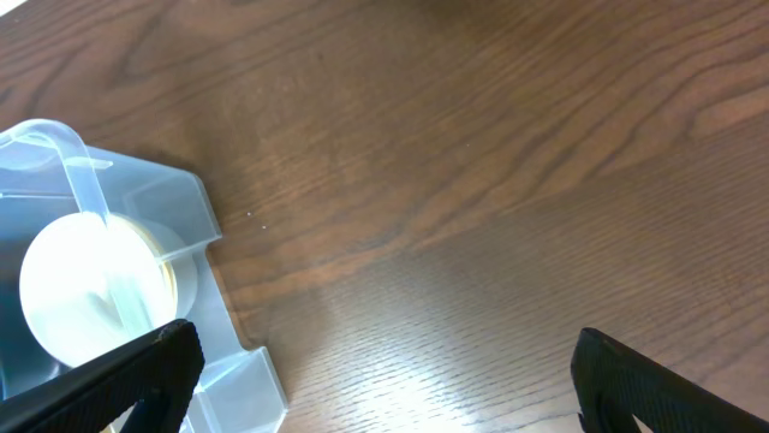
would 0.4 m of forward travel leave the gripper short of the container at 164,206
No.
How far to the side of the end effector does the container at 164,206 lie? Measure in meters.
0.181 m to the left.
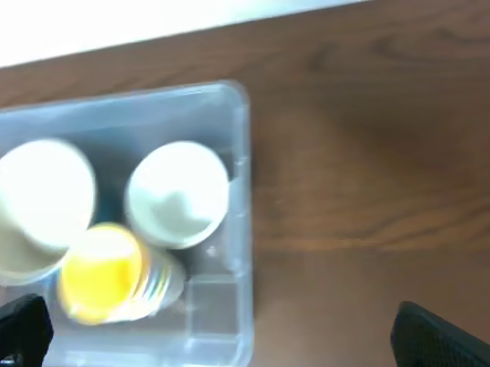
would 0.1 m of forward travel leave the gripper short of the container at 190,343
Yes.
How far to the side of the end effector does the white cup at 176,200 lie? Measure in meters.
0.052 m to the left.
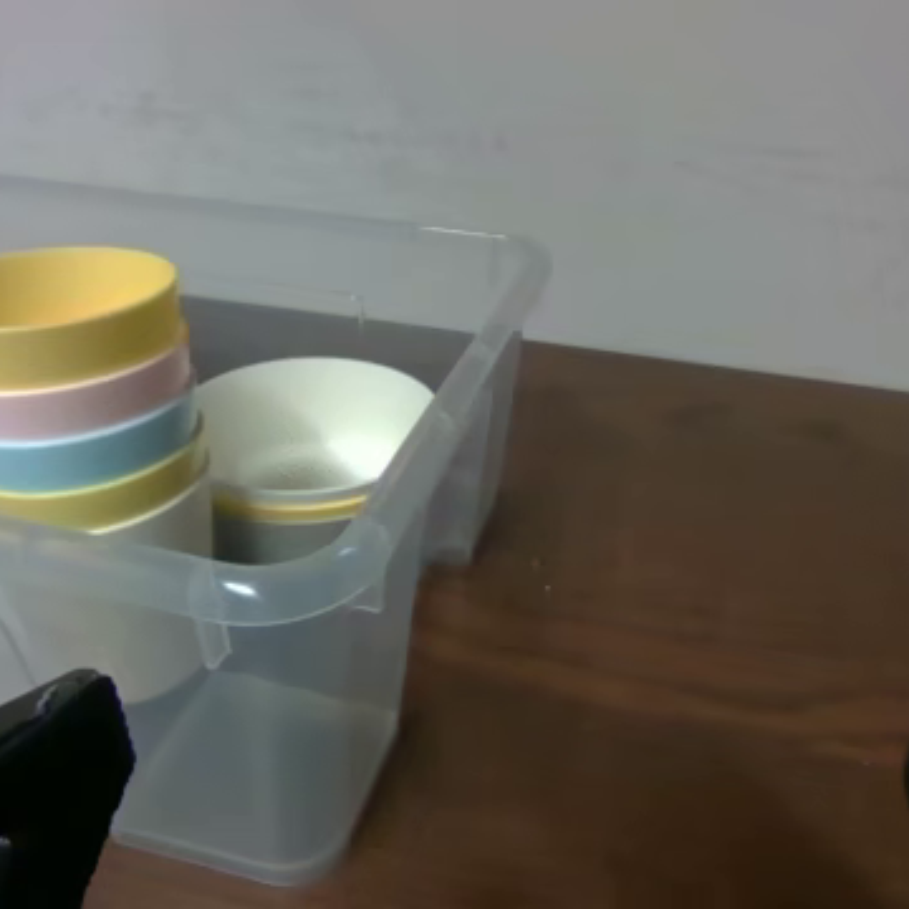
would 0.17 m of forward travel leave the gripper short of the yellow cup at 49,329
No.
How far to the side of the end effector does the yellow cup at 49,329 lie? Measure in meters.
0.119 m to the left.
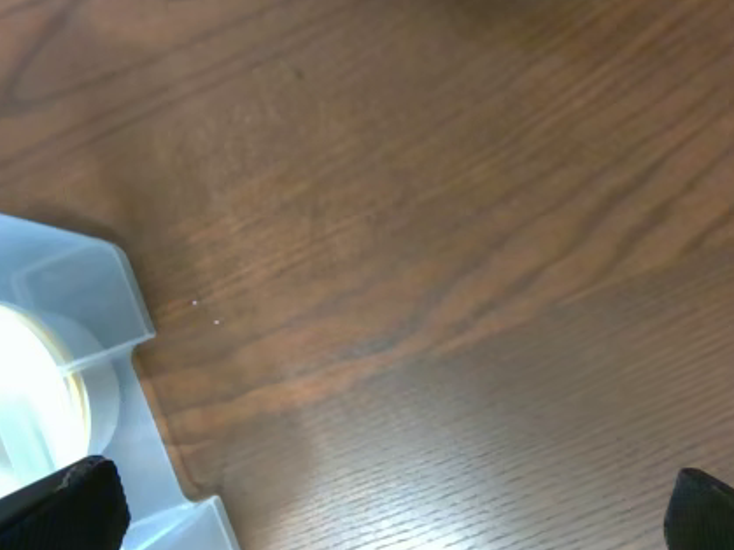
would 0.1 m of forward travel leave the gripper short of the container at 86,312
Yes.
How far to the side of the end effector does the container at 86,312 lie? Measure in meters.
0.172 m to the left.
